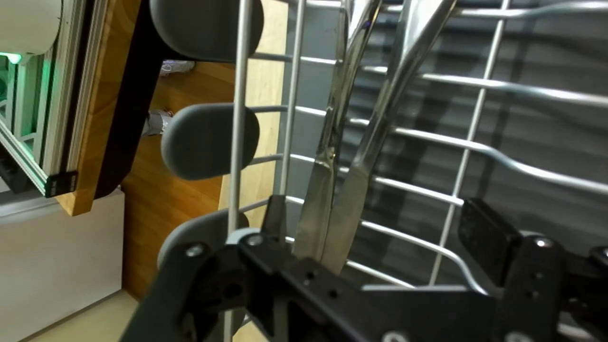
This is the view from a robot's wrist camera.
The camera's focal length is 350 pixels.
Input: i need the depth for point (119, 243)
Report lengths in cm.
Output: around 218.0 cm
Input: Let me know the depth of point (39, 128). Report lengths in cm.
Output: around 44.4 cm
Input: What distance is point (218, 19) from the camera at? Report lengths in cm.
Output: around 15.5 cm
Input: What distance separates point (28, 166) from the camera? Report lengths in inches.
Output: around 19.1 in
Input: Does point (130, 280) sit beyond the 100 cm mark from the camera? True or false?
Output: true
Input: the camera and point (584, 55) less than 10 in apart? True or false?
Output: true
